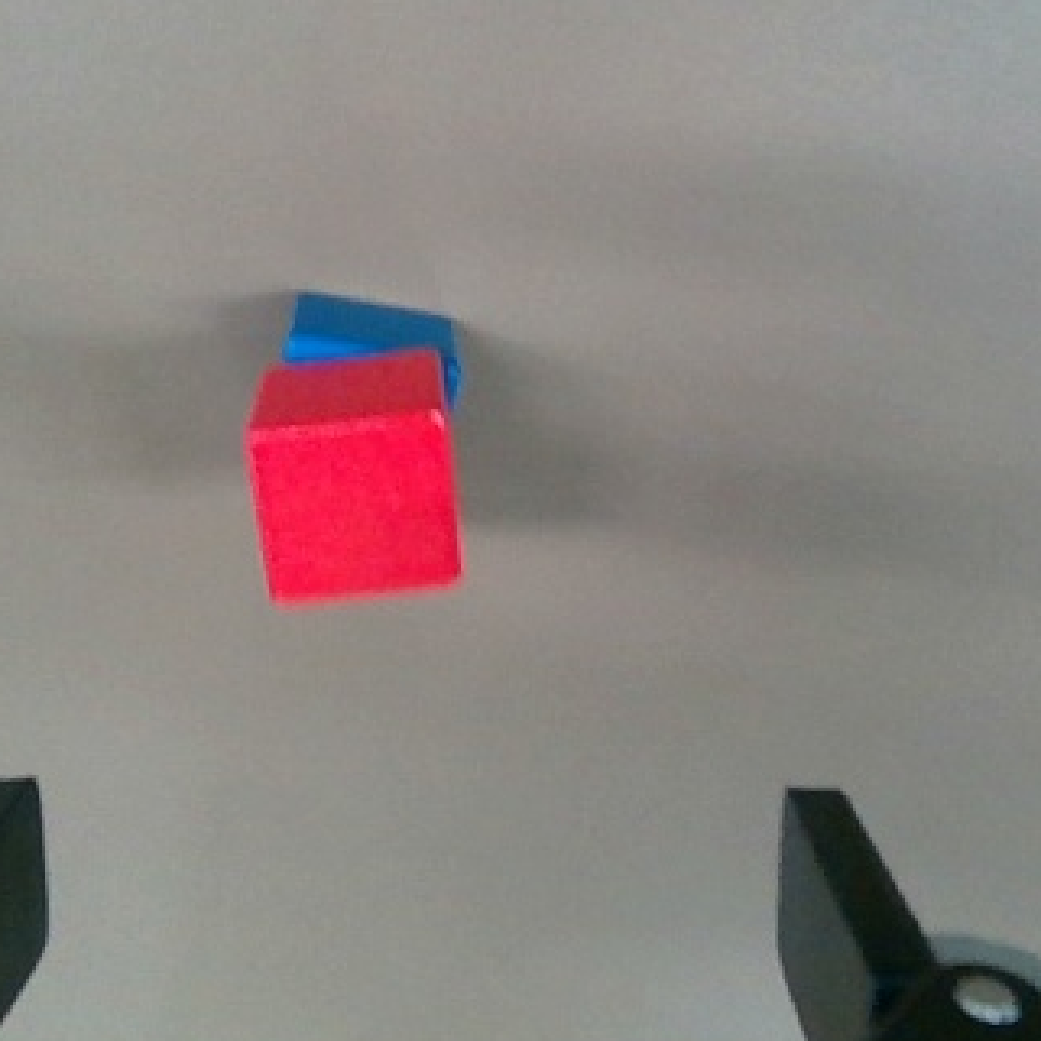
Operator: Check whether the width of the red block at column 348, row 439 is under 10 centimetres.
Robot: Yes
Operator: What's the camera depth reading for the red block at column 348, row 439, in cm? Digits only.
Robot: 31.9
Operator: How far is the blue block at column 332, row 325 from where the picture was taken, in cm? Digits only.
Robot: 37.8
